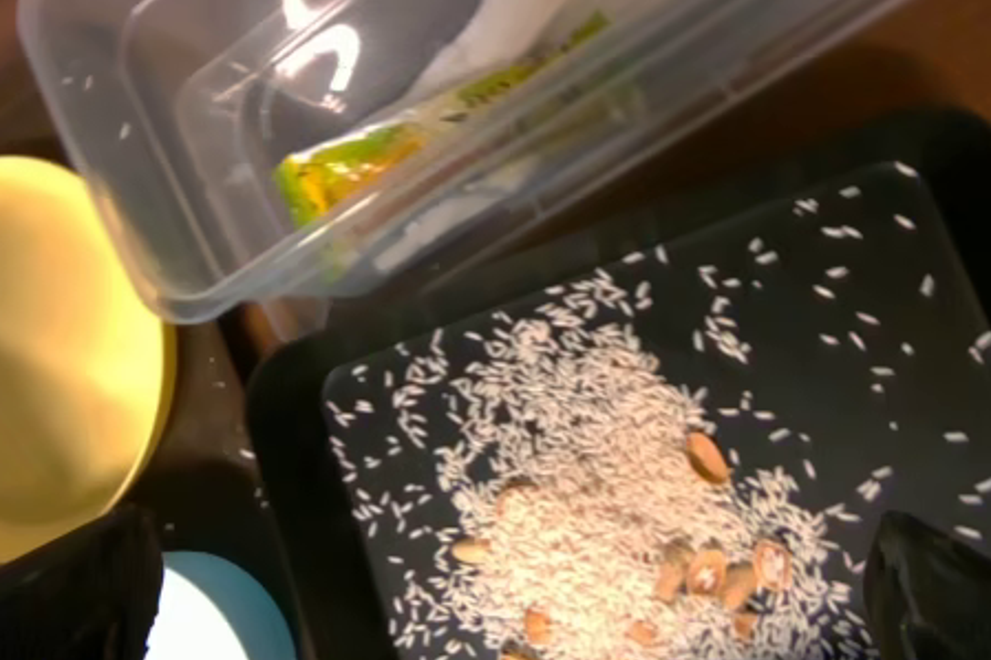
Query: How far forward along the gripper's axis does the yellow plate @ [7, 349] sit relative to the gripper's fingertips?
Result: 0.234 metres or so.
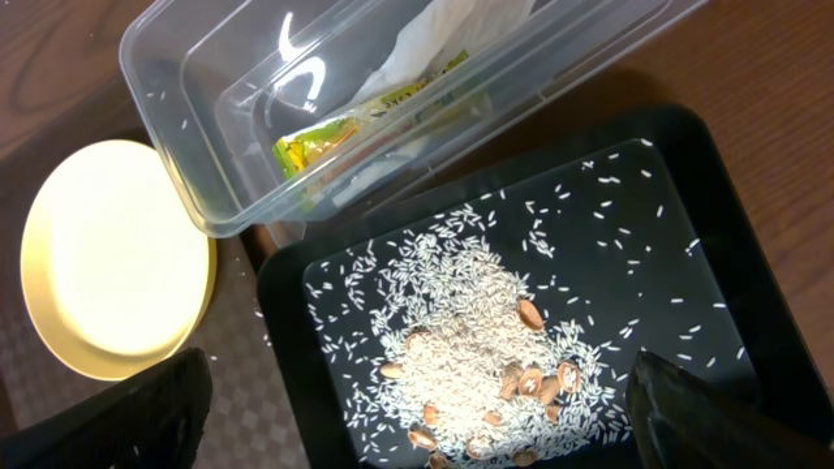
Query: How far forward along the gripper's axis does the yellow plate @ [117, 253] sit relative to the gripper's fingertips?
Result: 0.233 metres or so.
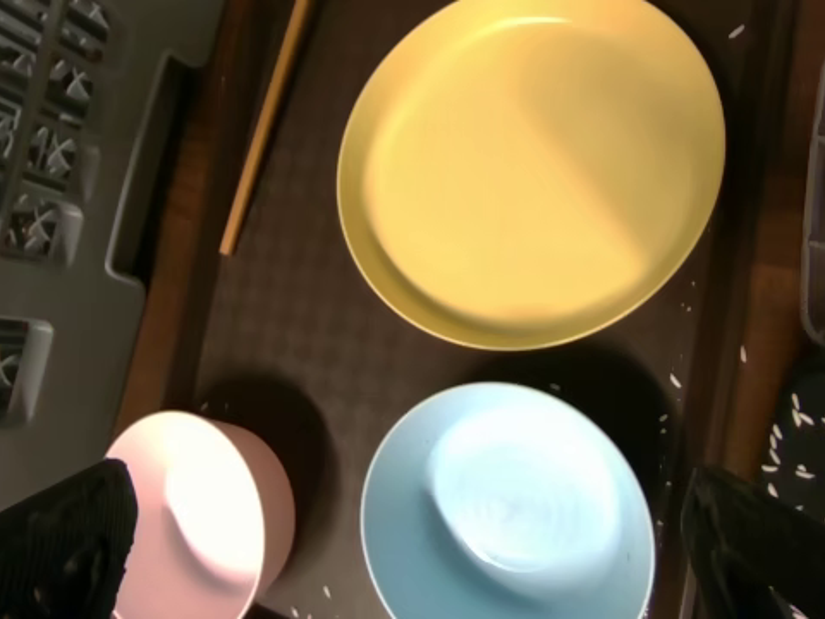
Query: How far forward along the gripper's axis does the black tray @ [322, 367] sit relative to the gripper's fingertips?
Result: 0.202 metres or so.
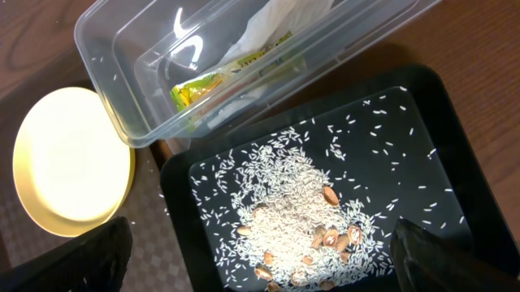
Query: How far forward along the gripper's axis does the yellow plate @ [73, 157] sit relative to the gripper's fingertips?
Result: 0.233 metres or so.
